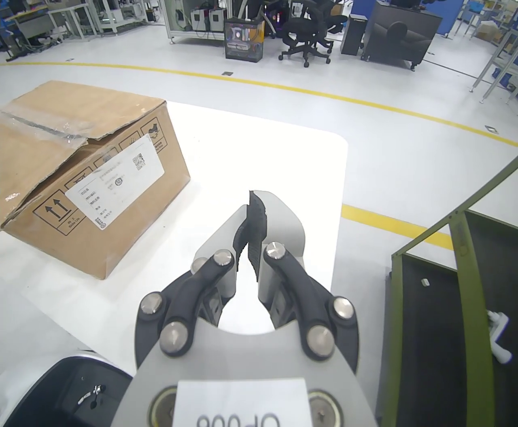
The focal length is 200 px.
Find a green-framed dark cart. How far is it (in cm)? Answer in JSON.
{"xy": [443, 377], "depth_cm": 57.8}
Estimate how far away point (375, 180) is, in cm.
128.2
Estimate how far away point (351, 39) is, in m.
2.687
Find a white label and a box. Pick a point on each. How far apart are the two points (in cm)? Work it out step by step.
White label: pixel (103, 195), depth ≈ 25.0 cm
Box: pixel (92, 163), depth ≈ 22.4 cm
Offset across the image ≈ 3.6 cm
Depth offset = 25.0 - 22.4 = 2.6 cm
Distance = √(offset across the image² + depth offset²) = √(3.6² + 2.6²) = 4.4 cm
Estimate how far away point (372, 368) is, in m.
0.706
